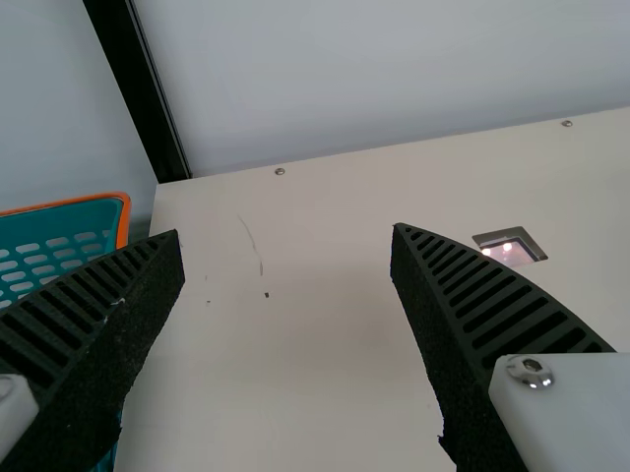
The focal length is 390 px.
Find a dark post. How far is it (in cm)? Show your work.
Location: (139, 89)
Edges: (122, 95), (159, 79)
Size in the image = √((159 − 122)² + (95 − 79)²) = 40 px
Physical size ≈ 4.3 cm
Distance from the camera = focal length × physical size / size in the image = 390 × 4.3 / 40 = 41.9 cm
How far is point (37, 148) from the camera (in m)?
0.48
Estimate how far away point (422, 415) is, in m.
0.29
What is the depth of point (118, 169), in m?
0.52
